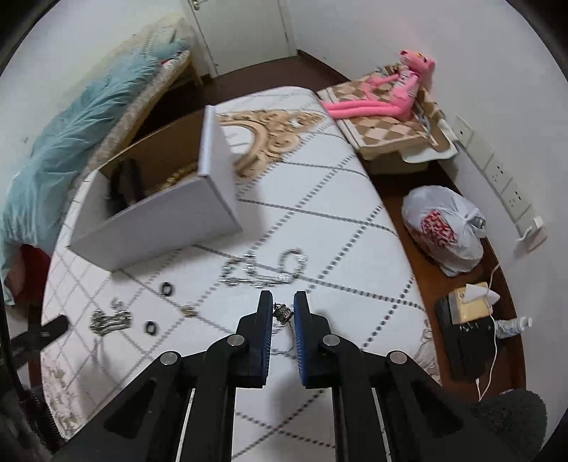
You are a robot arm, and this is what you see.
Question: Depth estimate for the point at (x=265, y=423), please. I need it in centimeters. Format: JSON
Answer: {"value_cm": 11.4}

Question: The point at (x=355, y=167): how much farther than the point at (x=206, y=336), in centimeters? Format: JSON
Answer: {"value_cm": 5.1}

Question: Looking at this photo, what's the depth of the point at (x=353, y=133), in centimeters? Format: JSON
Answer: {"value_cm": 58.1}

